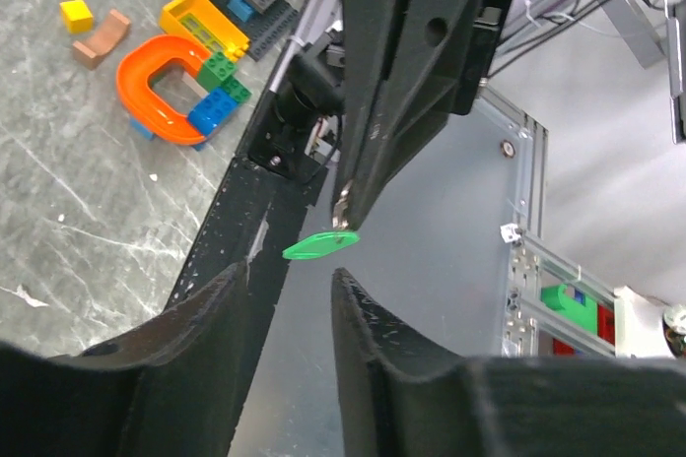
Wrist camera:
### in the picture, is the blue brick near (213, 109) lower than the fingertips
Nope.

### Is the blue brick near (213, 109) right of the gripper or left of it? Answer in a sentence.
For the blue brick near (213, 109), it's left.

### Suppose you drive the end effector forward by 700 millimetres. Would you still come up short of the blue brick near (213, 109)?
nope

